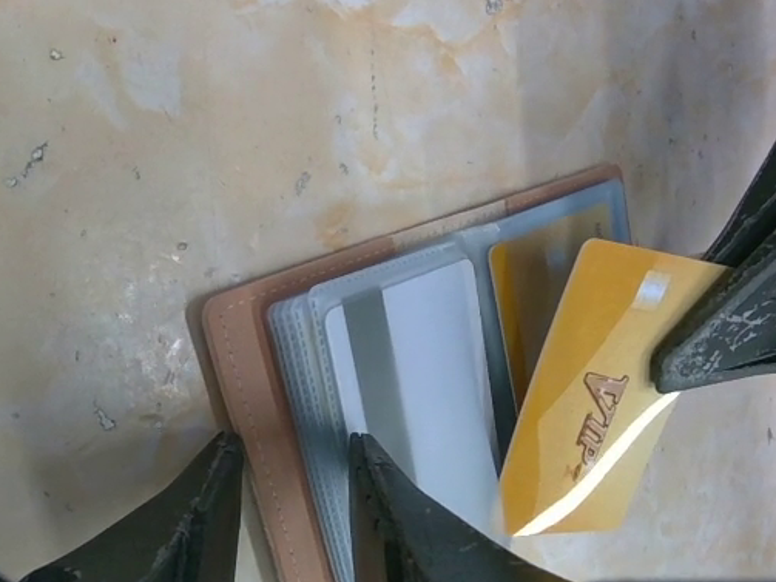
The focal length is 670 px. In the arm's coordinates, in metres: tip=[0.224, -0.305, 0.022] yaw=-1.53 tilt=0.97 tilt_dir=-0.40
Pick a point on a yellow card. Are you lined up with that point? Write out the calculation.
Yellow card: pixel (593, 414)
Going straight down, the gripper lands at: (292, 450)
Gap right in the picture: about 0.087 m
Gap up in the picture: about 0.005 m
Picture right, in the arm's axes = (cos(yaw), sin(yaw)) = (cos(-1.53), sin(-1.53)) = (0.041, -0.999)
Picture up, in the arm's axes = (-sin(yaw), cos(yaw)) = (0.999, 0.041)
Move = gap right * picture right + gap up * picture up = 0.087 * (0.041, -0.999) + 0.005 * (0.999, 0.041) = (0.009, -0.087) m
Goal = tip + move = (0.224, -0.305) + (0.009, -0.087) = (0.233, -0.392) m
Distance to move = sqrt(0.009^2 + (-0.087)^2) = 0.087 m
Lined up (within 0.02 m)? 0.087 >= 0.02, so no
